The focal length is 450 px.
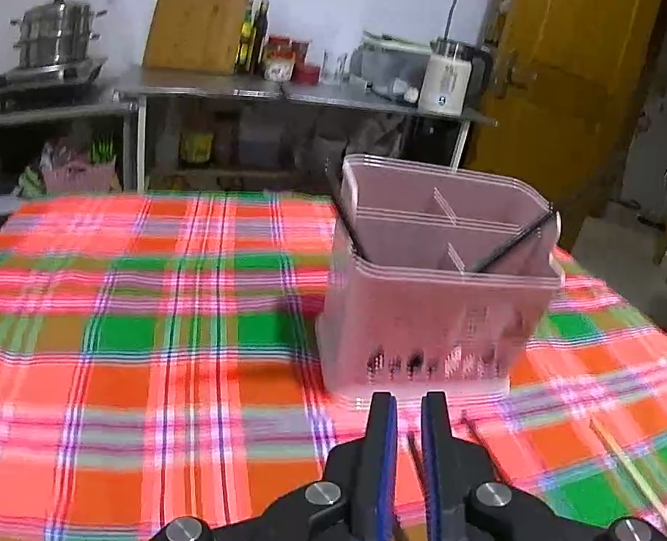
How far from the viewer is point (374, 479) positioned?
0.083 meters

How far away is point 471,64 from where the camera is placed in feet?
4.227

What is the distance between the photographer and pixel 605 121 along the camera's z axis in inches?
66.00

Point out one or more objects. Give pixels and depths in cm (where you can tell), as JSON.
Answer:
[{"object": "steamer pot", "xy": [56, 34]}, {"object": "pink utensil basket", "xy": [441, 290], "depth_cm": 25.8}, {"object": "plaid tablecloth", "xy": [126, 363], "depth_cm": 29.3}, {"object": "wooden door", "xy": [573, 34], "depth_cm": 139.0}]

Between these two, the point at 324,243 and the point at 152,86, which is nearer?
the point at 324,243

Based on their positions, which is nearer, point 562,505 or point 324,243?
point 562,505

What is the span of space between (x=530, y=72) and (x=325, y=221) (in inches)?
52.03

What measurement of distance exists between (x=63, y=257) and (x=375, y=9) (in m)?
1.541

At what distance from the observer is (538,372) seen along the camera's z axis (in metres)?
0.349

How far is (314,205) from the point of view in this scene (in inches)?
23.16

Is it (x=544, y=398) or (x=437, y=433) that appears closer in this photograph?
(x=437, y=433)

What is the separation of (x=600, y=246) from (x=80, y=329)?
2983mm

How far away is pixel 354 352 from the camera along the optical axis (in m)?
0.284

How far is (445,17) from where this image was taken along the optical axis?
159.8 centimetres

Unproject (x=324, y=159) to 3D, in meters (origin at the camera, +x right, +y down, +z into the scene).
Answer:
(-0.041, -0.404, 1.624)

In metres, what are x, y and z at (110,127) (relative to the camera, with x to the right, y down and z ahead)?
(-0.641, -0.399, 1.113)

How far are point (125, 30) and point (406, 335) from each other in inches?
61.63

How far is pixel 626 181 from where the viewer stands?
312.8 centimetres
